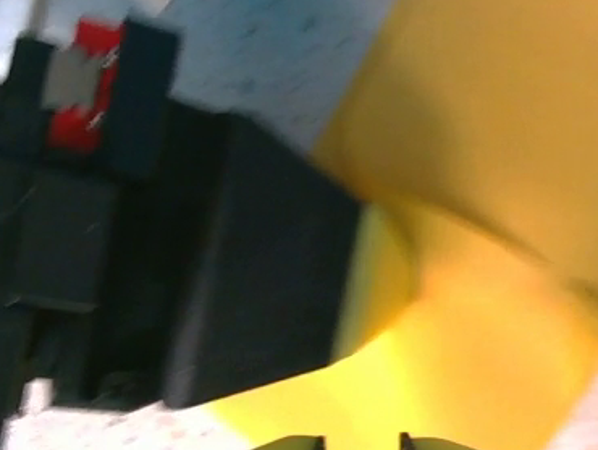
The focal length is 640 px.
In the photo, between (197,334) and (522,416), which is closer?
(197,334)

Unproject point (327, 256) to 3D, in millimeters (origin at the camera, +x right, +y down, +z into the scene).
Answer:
(6, 7, 133)

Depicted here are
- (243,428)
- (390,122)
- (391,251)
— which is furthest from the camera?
(243,428)

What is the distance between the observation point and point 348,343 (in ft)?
0.45

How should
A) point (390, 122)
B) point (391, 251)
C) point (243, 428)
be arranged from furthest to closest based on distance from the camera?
point (243, 428) > point (390, 122) > point (391, 251)

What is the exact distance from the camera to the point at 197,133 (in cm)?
12.7

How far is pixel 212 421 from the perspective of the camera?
20.1 centimetres

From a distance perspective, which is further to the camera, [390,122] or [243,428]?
[243,428]

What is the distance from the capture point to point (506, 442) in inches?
6.29

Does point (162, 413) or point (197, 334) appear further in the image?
point (162, 413)

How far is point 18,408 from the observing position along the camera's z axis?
0.10 m

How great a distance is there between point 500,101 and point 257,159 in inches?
2.85

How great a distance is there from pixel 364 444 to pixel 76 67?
0.13 m

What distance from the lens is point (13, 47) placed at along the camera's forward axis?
9.4 centimetres

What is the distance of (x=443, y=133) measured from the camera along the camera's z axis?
0.550 feet

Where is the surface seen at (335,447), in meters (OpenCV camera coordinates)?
(0.011, 0.064, 0.182)

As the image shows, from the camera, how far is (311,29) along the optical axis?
0.610 ft

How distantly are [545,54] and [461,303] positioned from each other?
6.8 centimetres

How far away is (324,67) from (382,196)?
0.04 metres

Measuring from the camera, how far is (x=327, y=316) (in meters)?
0.13

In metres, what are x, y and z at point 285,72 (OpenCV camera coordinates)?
(-0.004, -0.045, 0.190)

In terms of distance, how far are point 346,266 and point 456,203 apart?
0.152ft
